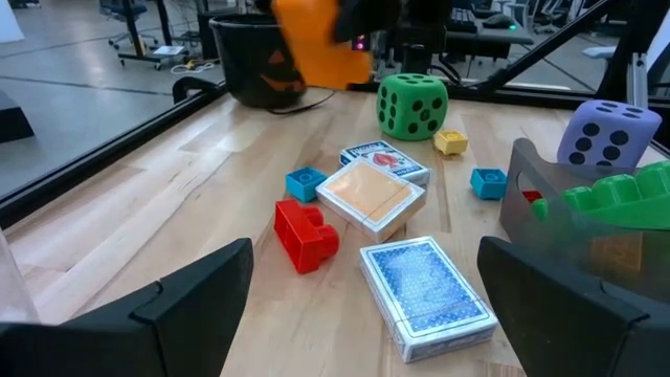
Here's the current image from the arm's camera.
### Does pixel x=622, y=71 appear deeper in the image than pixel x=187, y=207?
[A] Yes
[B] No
[A]

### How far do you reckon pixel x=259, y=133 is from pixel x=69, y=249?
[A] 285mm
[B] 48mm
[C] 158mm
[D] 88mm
[A]

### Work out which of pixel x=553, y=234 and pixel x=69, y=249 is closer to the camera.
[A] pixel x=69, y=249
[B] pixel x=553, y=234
[B]

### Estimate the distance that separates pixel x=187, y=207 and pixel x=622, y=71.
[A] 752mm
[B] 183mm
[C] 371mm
[A]

